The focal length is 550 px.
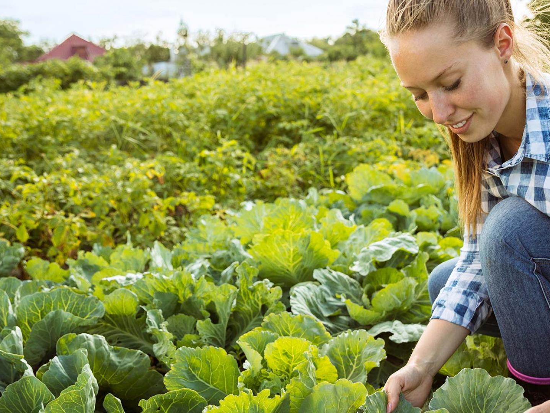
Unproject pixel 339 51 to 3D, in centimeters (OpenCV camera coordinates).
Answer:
(169, -405, 1432)

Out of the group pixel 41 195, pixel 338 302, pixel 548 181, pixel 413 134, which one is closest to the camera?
pixel 548 181

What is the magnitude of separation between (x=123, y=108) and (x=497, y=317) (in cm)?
380

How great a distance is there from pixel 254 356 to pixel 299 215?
104cm

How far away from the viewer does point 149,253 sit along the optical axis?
2.28 metres

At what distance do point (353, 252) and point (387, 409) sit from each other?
0.98 meters

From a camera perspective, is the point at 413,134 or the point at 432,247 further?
the point at 413,134

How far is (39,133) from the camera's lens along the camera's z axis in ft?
13.9

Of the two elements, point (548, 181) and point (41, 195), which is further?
point (41, 195)

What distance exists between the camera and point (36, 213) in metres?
2.87

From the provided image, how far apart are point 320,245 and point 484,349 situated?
641mm

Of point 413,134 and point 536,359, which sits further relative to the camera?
point 413,134

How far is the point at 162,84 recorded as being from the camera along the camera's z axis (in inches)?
204

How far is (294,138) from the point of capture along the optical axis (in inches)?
180

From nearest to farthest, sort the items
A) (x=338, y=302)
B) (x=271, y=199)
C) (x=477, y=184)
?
(x=477, y=184) < (x=338, y=302) < (x=271, y=199)

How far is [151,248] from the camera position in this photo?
2834 mm

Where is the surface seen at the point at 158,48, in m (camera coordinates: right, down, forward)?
(-2.79, -3.78, 13.23)

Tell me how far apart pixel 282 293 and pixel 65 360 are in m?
0.73

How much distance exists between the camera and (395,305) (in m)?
1.73

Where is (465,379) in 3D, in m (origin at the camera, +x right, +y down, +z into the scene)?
(0.40, 0.36, 1.14)

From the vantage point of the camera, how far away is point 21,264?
2.77m

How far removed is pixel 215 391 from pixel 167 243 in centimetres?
172

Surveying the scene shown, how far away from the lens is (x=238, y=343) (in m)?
1.39
